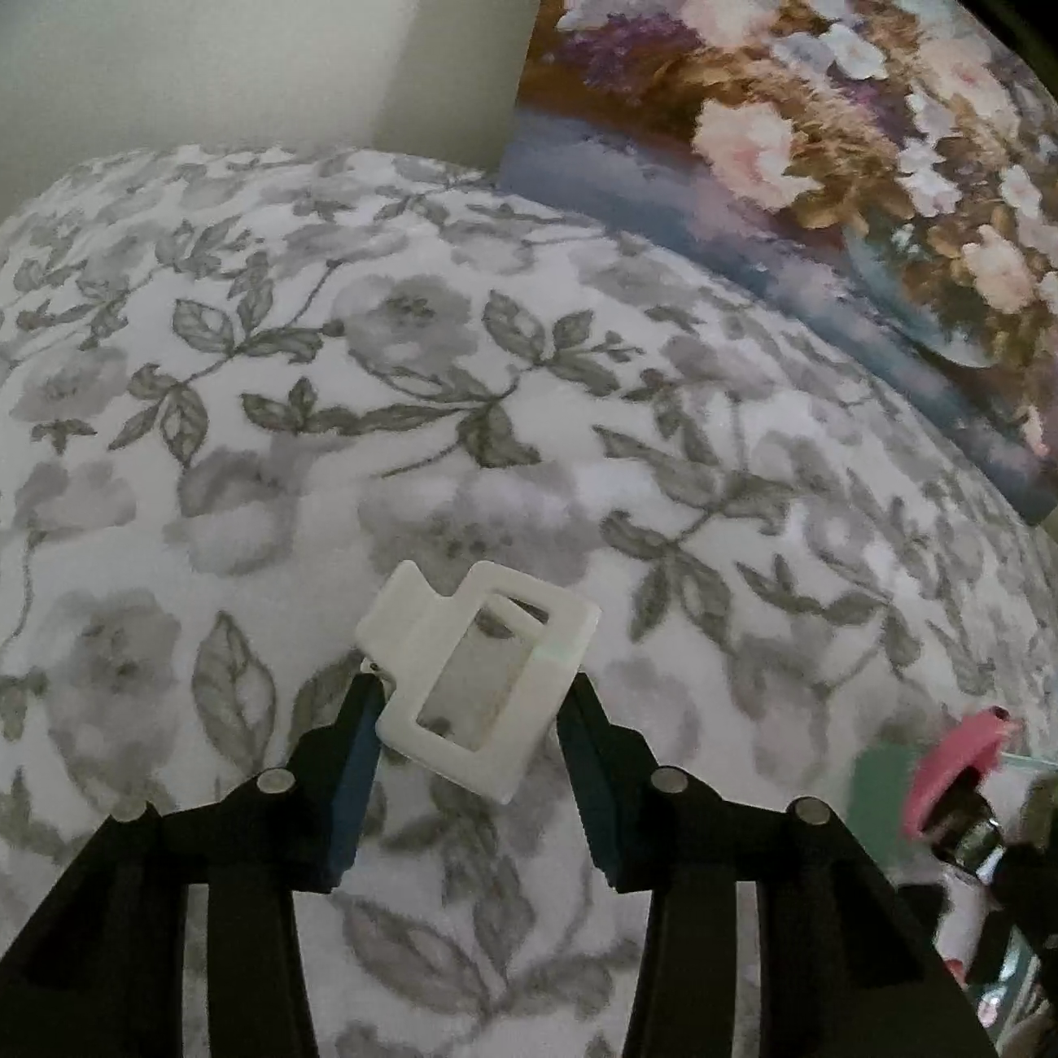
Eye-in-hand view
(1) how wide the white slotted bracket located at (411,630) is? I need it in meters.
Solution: 0.048 m
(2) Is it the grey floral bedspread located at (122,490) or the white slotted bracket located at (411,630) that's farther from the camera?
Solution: the grey floral bedspread
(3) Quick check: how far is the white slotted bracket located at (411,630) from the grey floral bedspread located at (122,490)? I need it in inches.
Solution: 5.0 in
